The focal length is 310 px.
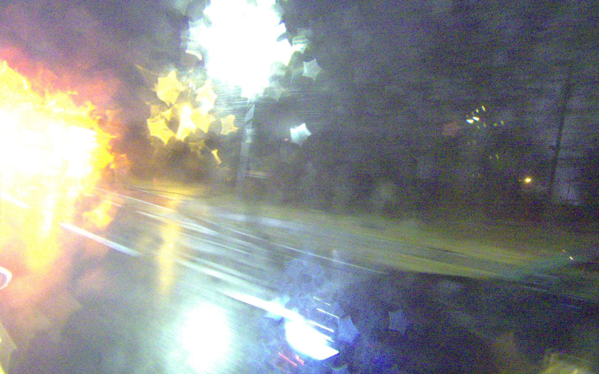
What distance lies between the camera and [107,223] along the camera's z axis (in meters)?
8.19

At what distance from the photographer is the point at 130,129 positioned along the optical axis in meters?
49.6

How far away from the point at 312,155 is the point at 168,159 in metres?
28.8

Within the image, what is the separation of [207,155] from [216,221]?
1666 inches

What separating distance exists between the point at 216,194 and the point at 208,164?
2505cm

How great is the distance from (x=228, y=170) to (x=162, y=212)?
38.1 m

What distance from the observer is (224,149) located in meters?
54.0

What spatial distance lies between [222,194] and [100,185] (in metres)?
9.25

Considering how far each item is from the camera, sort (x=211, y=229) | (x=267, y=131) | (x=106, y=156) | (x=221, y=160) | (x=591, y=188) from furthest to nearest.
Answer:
1. (x=221, y=160)
2. (x=106, y=156)
3. (x=591, y=188)
4. (x=267, y=131)
5. (x=211, y=229)

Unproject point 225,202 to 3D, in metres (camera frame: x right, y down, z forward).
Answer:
(-4.98, 0.45, 20.39)

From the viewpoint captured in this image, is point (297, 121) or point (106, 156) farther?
point (106, 156)

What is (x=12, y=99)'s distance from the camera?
43365 mm

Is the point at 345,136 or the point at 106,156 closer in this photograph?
the point at 345,136

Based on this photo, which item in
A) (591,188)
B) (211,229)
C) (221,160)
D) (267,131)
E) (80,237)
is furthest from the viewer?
(221,160)

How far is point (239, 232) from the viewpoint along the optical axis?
943 centimetres

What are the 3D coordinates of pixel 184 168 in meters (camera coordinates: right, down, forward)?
(-16.64, -3.74, 44.13)

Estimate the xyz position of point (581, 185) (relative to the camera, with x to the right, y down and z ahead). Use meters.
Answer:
(21.48, -0.70, 23.51)

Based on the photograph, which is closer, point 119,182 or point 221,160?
point 119,182

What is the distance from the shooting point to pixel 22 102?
43813 mm

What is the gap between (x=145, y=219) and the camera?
9673 mm

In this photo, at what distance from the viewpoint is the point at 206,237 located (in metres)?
8.34

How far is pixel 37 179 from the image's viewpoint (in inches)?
687

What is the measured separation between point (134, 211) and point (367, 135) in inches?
600
